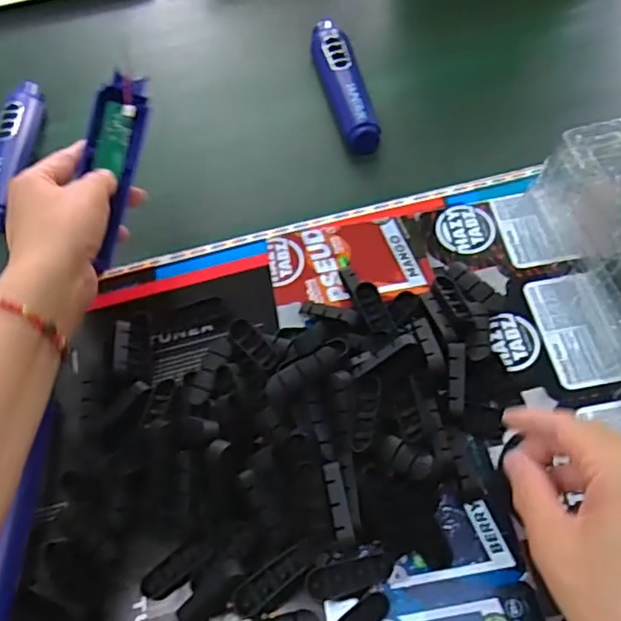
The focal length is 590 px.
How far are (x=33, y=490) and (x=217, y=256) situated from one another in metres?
0.204

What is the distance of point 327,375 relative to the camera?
36.2 cm

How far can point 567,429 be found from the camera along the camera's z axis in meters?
0.288

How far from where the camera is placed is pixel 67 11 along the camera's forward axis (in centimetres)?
69.5

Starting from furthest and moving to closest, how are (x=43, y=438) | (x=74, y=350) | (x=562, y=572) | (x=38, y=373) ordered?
(x=74, y=350) → (x=43, y=438) → (x=38, y=373) → (x=562, y=572)

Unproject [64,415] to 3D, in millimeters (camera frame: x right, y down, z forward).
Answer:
(-171, 74, 414)

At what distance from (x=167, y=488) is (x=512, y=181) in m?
0.344

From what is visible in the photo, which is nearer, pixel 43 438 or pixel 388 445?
pixel 388 445

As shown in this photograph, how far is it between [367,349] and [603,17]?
0.515 metres

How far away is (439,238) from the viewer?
0.453m

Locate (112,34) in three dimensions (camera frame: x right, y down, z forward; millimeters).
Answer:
(-223, -311, 672)

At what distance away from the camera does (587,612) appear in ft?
0.810

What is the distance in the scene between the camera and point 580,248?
1.334ft

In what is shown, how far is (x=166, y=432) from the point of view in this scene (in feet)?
1.185

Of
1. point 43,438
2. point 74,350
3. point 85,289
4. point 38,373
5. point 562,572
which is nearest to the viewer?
point 562,572

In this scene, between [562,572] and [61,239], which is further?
[61,239]

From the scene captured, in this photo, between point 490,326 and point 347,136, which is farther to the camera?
point 347,136

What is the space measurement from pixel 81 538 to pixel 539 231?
37.9cm

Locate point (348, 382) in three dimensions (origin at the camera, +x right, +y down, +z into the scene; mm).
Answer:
(23, 44, 362)

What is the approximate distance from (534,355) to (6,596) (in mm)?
359

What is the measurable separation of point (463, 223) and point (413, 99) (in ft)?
0.901

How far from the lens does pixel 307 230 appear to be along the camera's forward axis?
46.0cm

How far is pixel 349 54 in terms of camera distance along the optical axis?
0.570m
